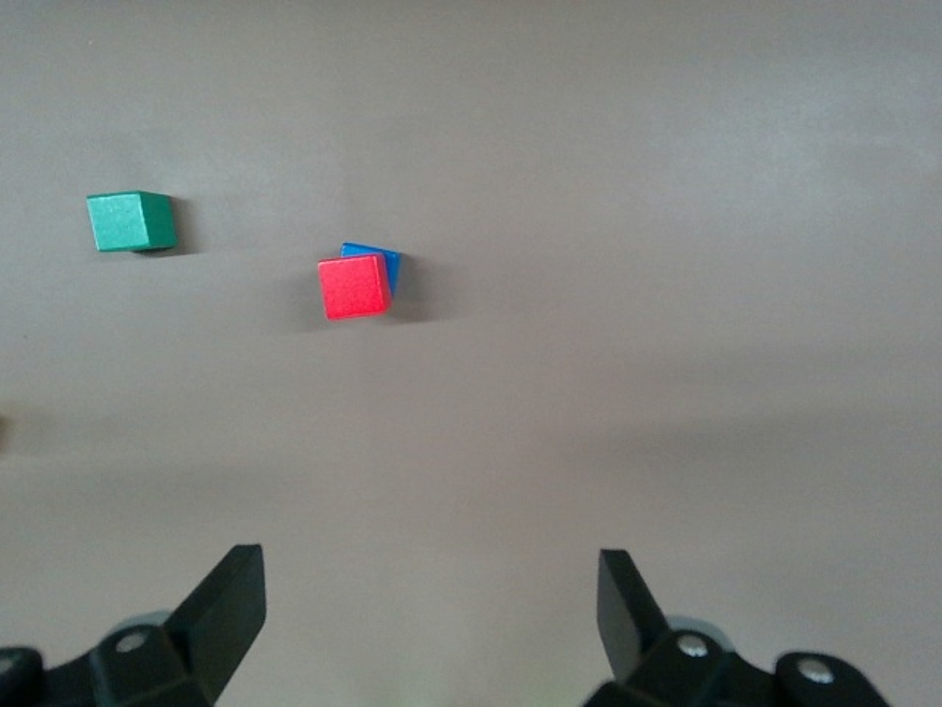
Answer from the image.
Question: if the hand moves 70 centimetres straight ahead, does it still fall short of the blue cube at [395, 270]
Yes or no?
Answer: no

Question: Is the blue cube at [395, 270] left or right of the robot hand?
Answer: left

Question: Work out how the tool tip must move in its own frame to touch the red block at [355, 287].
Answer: left by 8.6 centimetres, then up by 8.0 centimetres, then forward by 32.4 centimetres

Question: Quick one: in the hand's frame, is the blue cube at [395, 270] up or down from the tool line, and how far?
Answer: up by 9.6 centimetres

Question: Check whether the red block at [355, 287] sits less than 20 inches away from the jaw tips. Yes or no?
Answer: yes

